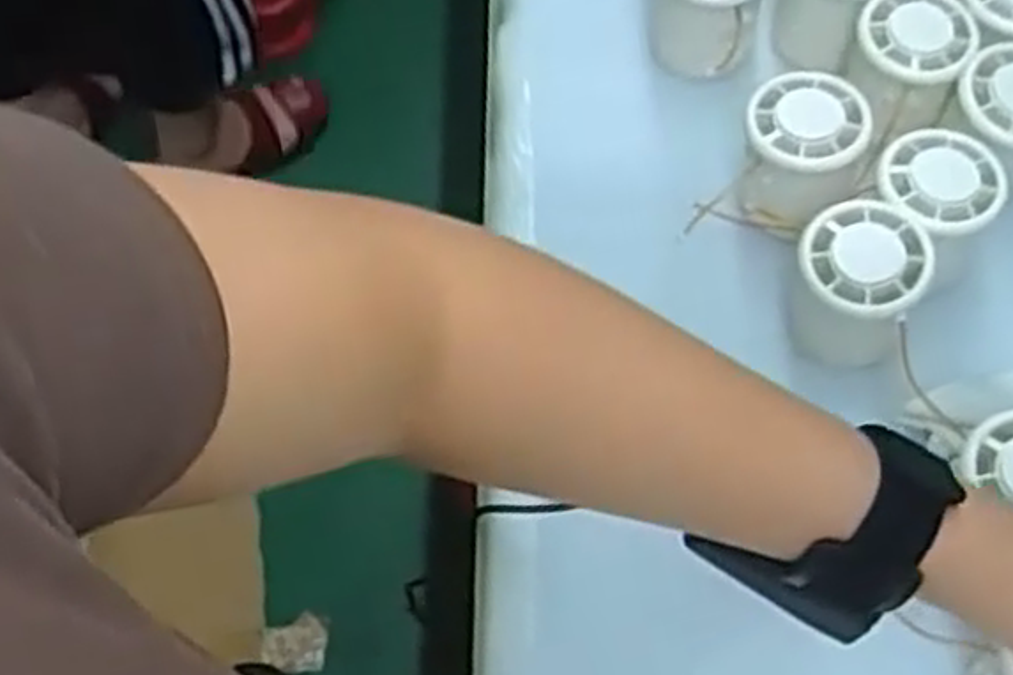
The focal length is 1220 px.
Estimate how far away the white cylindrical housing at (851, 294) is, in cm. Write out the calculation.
Endpoints: (859, 199), (859, 368)
Real size ≈ 7.6 cm
Apparent size = 368 - 199 = 169 px
Depth = focal length * real size / apparent size = 1220 * 7.6 / 169 = 54.9 cm
